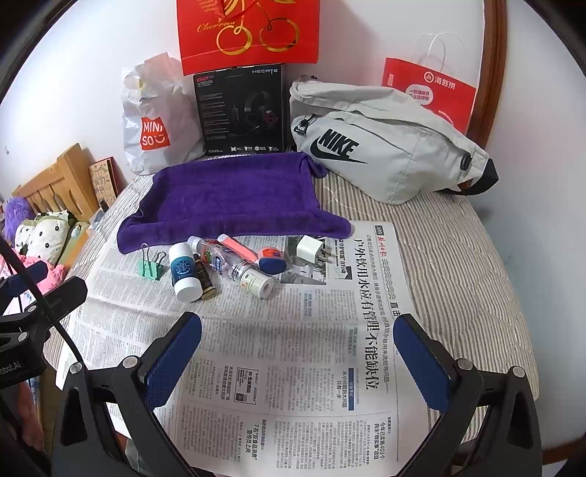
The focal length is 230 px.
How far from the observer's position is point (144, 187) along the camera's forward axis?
458 millimetres

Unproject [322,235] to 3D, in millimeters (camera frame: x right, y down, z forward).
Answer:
(37, -22, 339)

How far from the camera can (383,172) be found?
0.353 meters

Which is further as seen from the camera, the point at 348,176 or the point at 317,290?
the point at 348,176

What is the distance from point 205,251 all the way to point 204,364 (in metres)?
0.147

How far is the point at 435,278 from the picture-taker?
0.292 meters

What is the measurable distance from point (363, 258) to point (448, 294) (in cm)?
14.2

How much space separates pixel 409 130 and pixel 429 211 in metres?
0.173

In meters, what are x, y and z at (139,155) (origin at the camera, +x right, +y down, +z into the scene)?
(-0.404, -0.243, 0.436)

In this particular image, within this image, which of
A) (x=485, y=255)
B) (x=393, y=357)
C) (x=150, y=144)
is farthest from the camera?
(x=150, y=144)

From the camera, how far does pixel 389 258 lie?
0.311m

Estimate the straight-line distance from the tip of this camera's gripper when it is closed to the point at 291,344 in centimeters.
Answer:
12.1

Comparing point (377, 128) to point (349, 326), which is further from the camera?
point (377, 128)

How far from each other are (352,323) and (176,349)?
20.3 centimetres

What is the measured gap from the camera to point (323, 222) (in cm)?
32.4

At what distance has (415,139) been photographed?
0.295 meters

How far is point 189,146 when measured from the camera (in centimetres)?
48.0

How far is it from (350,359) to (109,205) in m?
1.014

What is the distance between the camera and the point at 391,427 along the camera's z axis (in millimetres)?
168

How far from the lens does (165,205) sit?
1.295 ft

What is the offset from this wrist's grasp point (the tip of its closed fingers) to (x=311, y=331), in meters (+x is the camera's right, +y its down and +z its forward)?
(0.014, 0.054, 0.110)

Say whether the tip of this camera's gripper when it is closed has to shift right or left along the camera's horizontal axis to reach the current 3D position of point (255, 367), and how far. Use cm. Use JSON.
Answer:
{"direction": "left", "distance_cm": 4.5}

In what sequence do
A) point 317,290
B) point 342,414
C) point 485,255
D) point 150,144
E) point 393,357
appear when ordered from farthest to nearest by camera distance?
point 150,144 > point 485,255 > point 317,290 > point 393,357 > point 342,414

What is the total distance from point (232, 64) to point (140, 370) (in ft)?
1.744

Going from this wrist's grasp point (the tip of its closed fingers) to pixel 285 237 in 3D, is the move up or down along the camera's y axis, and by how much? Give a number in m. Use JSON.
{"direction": "up", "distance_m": 0.056}

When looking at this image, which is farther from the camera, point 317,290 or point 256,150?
point 256,150

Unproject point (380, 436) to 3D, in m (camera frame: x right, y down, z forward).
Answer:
(0.086, 0.193, 0.162)
